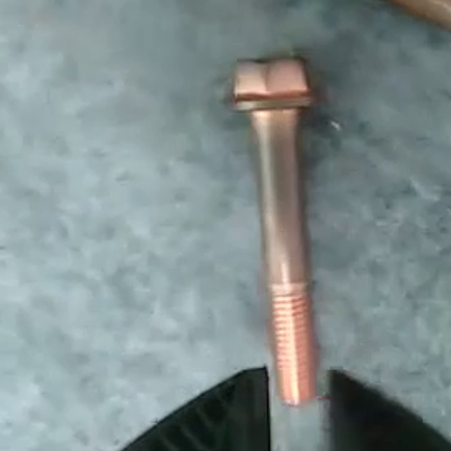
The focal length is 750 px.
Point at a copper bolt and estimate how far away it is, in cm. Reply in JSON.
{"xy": [279, 221], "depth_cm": 15.4}
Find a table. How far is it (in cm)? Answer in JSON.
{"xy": [20, 247], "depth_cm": 16.9}
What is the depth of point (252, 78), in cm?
14.4
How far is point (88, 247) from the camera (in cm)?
16.8
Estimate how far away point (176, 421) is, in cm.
11.6
